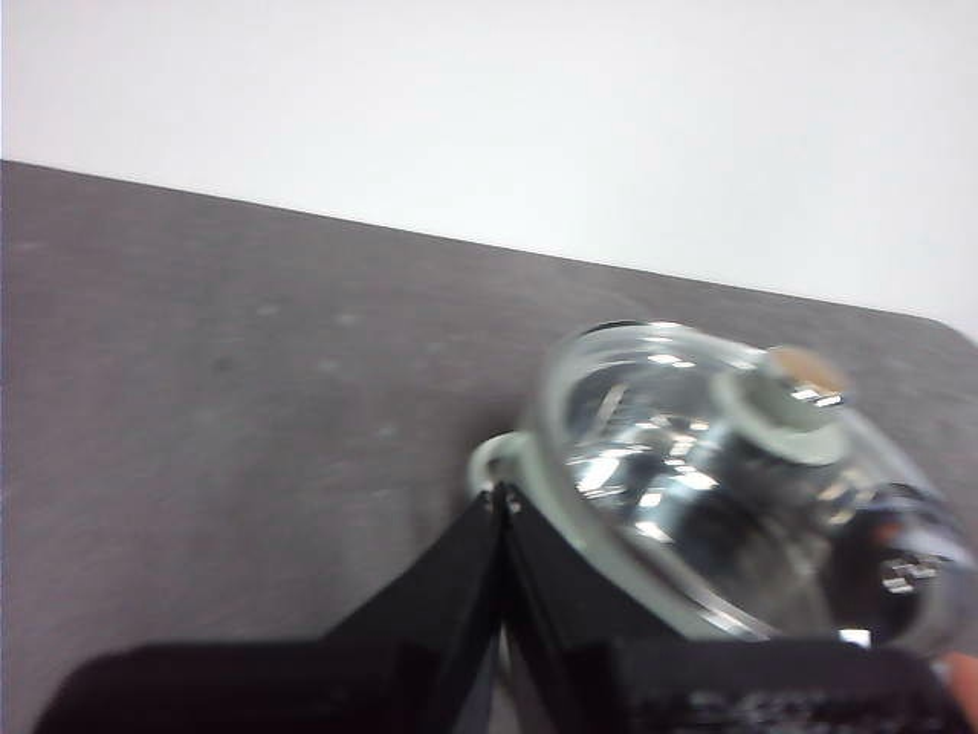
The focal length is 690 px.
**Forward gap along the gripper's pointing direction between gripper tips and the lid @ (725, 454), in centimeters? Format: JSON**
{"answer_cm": 24.0}

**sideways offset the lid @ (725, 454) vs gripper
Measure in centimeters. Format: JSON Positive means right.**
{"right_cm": 12.8}

